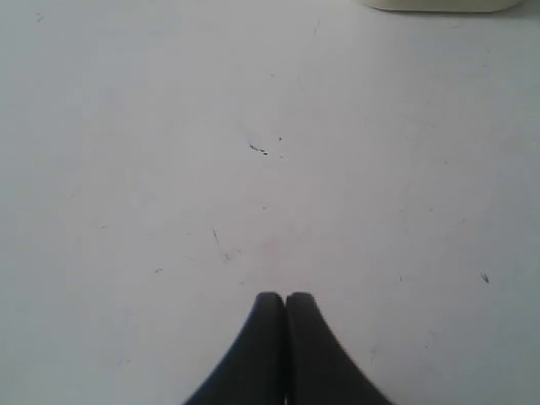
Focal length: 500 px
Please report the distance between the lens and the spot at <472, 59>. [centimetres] 36.8
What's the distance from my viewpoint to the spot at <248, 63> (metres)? 0.381
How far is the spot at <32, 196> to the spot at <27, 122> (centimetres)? 7.4
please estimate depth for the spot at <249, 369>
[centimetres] 8.3
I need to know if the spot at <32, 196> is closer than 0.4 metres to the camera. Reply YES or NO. YES
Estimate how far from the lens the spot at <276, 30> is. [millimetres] 409
